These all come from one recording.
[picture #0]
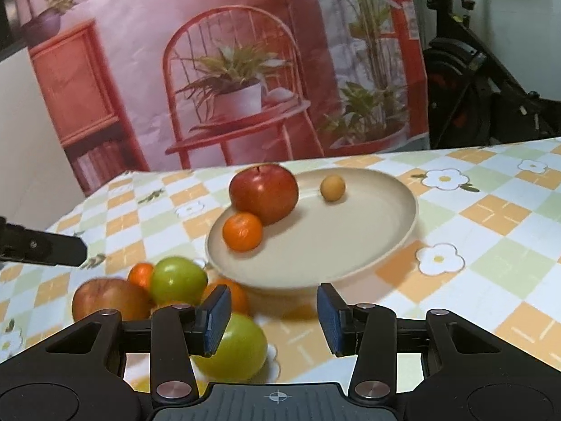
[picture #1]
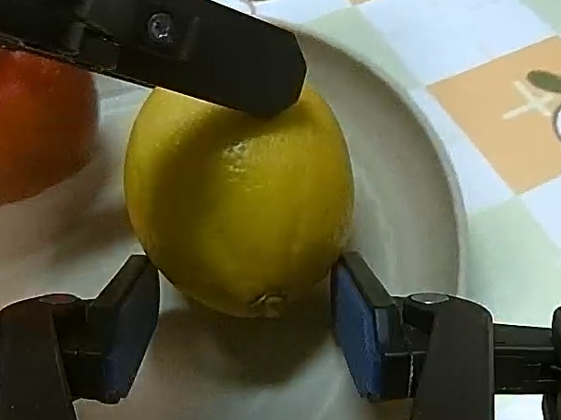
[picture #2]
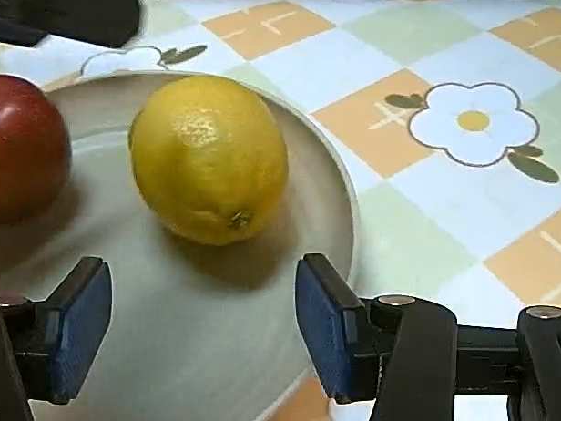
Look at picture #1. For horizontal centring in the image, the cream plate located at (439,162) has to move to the left.
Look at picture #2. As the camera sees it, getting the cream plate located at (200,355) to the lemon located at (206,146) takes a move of 2 mm right, 69 mm up and 6 mm forward.
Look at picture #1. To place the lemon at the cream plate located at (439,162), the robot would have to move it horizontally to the right in the image.
